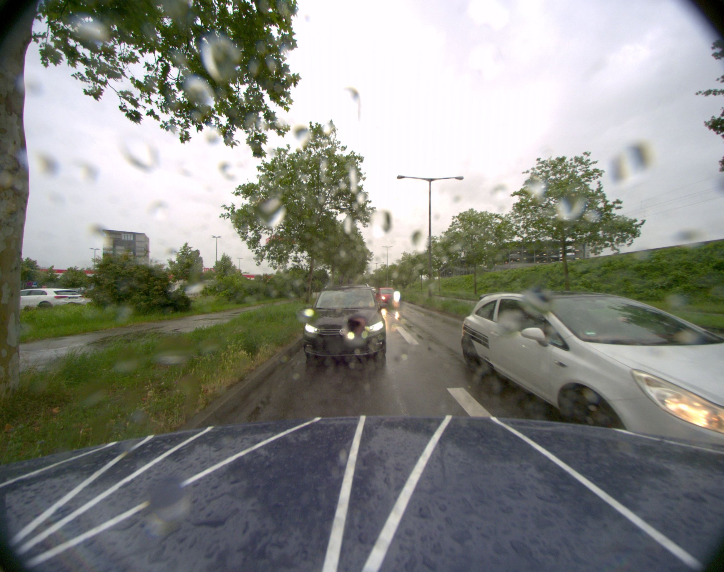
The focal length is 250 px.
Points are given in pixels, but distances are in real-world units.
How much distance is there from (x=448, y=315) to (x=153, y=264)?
640 inches

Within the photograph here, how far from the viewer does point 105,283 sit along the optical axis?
11.8 metres

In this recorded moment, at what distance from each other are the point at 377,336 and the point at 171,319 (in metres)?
12.5

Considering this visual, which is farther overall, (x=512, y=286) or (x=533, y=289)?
(x=512, y=286)

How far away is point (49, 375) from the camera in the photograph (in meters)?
3.18

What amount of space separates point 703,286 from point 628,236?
956 centimetres

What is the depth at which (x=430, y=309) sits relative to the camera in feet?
52.4

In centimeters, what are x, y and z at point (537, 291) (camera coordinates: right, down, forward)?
(2565, 36, 3748)

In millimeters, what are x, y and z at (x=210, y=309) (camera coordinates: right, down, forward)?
(-10507, 1421, 17457)

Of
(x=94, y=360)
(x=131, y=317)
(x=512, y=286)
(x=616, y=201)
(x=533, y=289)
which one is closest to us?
(x=94, y=360)

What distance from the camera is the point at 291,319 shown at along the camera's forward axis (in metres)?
10.7

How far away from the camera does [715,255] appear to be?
72.7 feet

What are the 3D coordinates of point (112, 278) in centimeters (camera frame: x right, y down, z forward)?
(-1222, -53, 1237)

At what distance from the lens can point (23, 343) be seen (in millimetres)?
7338

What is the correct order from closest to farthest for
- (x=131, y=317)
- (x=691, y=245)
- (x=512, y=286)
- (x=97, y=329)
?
(x=97, y=329)
(x=131, y=317)
(x=691, y=245)
(x=512, y=286)

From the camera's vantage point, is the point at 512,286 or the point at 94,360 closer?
the point at 94,360

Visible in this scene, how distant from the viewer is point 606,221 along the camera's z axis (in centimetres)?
1534

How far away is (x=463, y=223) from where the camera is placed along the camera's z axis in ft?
103

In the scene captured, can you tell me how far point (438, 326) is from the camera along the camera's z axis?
402 inches

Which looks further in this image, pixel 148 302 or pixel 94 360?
pixel 148 302

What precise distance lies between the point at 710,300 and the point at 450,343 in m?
25.3

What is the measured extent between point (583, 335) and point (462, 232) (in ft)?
97.6

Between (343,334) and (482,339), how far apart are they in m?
2.49
